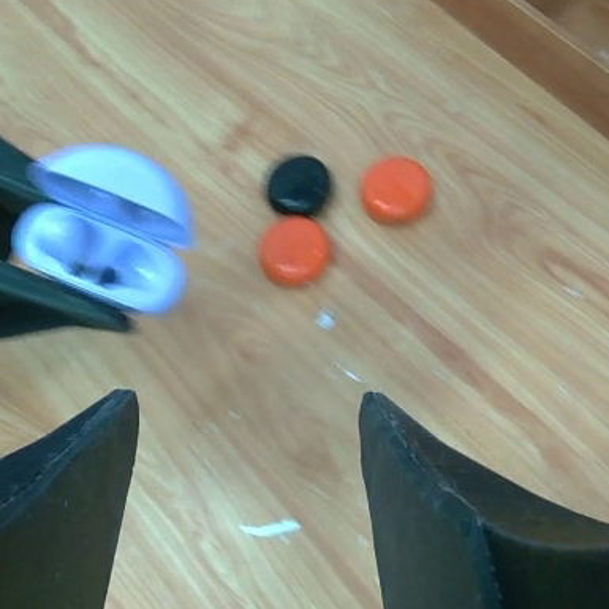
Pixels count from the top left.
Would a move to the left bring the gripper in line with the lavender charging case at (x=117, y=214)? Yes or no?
Yes

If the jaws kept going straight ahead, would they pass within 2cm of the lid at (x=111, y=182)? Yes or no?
No

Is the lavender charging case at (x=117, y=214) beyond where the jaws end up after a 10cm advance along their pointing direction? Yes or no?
No

